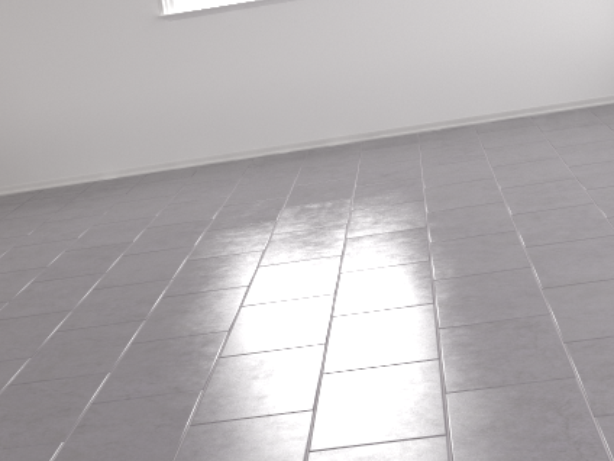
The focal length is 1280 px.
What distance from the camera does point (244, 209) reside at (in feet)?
18.5

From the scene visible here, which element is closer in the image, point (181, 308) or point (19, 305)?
point (181, 308)

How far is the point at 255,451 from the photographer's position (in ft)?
9.35

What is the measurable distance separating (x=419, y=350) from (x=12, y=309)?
1761 mm

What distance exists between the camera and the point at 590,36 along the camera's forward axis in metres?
6.86

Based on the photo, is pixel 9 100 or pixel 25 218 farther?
pixel 9 100

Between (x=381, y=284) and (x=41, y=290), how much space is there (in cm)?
139

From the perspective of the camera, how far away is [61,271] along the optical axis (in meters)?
5.00

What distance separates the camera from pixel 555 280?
12.4 ft

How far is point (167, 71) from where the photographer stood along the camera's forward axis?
23.2 ft

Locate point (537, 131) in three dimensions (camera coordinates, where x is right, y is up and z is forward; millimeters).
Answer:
(1154, 498, 6433)

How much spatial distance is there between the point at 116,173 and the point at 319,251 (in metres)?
2.84

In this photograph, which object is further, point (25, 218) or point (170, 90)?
point (170, 90)

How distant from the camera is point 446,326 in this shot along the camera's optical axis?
351 centimetres

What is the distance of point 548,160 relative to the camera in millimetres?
5628

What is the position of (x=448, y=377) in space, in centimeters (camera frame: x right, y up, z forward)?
(34, -35, 311)

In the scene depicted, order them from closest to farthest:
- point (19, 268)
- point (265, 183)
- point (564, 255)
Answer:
point (564, 255) → point (19, 268) → point (265, 183)

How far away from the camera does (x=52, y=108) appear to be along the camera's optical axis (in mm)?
7154

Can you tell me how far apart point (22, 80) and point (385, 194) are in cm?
265

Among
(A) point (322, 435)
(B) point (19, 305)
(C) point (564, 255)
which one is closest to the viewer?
(A) point (322, 435)

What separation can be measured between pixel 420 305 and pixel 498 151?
243 cm

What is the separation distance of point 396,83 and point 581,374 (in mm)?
4156

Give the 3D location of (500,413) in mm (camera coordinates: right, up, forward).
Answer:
(419, -395, 2837)
